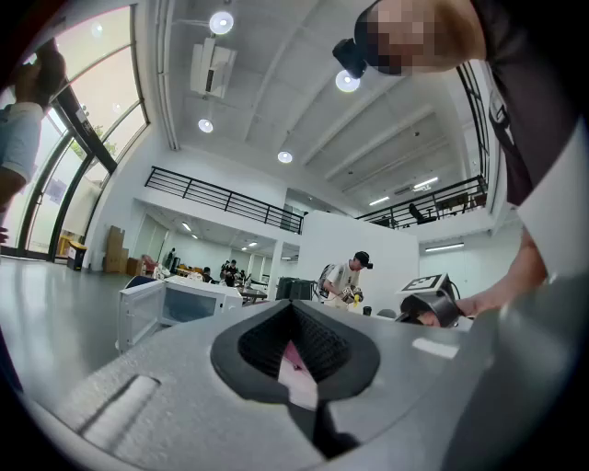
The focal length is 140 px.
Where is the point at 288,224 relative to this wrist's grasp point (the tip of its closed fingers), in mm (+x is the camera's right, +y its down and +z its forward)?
(-220, -459, 5268)

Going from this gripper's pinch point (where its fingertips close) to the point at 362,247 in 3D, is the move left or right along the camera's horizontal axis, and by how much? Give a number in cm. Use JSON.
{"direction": "right", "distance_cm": 151.4}

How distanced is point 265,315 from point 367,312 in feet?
4.88

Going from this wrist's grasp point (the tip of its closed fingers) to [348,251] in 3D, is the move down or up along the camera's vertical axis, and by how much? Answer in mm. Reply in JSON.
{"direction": "down", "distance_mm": 362}

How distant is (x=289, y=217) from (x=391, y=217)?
368.7cm

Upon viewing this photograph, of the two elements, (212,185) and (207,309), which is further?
(212,185)

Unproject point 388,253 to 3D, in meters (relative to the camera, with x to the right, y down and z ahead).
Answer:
(1.823, 0.368, 2.356)

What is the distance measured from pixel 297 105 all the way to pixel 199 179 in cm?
404.0

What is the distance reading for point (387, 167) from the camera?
15.327ft

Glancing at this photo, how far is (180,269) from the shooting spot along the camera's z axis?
16.388ft

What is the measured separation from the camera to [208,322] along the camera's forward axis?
0.06 metres

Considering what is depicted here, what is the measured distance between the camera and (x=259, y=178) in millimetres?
5122

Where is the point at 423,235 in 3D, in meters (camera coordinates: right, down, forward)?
(2.518, 0.031, 2.115)

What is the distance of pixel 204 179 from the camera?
13.877 ft

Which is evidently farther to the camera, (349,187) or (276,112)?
(349,187)

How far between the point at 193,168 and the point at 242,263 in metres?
4.46

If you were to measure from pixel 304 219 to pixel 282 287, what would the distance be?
279.3 cm

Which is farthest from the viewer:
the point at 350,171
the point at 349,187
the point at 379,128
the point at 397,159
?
the point at 349,187

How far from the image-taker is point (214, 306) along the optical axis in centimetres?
65.0

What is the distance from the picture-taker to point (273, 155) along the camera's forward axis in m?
5.24

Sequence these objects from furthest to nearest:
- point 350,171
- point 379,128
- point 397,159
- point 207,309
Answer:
point 350,171
point 397,159
point 379,128
point 207,309

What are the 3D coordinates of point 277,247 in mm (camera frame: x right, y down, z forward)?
(-606, 500, 5050)

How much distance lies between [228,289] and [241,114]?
5323mm

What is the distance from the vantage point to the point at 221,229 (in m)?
4.67

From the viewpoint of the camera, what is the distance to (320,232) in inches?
172.01

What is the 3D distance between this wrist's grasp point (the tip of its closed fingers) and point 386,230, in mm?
3092

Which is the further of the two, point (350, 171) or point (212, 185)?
point (350, 171)
